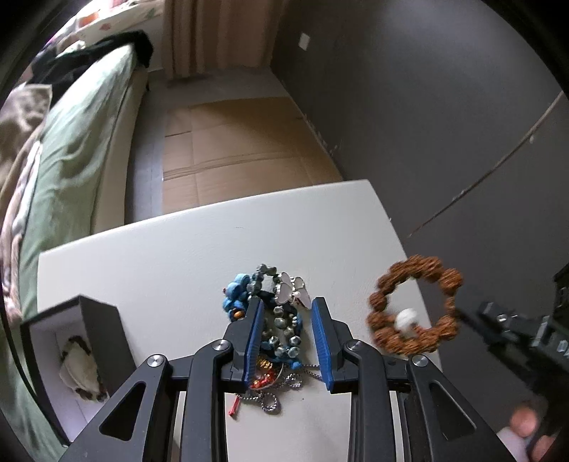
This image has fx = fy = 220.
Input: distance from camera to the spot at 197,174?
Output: about 723 mm
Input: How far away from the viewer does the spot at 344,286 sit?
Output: about 196 mm
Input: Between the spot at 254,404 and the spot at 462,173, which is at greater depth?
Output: the spot at 462,173
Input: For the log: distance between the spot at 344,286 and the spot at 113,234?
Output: about 235 mm
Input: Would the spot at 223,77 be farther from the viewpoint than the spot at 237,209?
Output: yes
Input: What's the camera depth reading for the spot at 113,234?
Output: about 170 mm
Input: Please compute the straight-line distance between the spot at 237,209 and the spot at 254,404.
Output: about 178 mm
